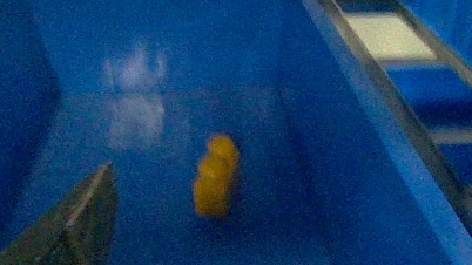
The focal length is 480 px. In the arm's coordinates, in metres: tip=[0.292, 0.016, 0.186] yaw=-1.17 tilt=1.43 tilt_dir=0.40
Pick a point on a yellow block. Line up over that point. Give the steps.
Yellow block: pixel (215, 175)
Spot straight below the gripper: below the image
Error right in the image ≈ -0.036 m
Error up in the image ≈ 0.228 m
Image right, in the arm's axes = (cos(yaw), sin(yaw)) = (cos(-1.17), sin(-1.17)) = (0.390, -0.921)
Image up, in the arm's axes = (-sin(yaw), cos(yaw)) = (0.921, 0.390)
Move = error right * image right + error up * image up = -0.036 * (0.390, -0.921) + 0.228 * (0.921, 0.390) = (0.196, 0.122) m
Target = tip + move = (0.292, 0.016) + (0.196, 0.122) = (0.488, 0.138) m
Distance to move = sqrt(0.196^2 + 0.122^2) = 0.231 m
Lined up before the move (within 0.02 m)? 0.231 >= 0.02, so no
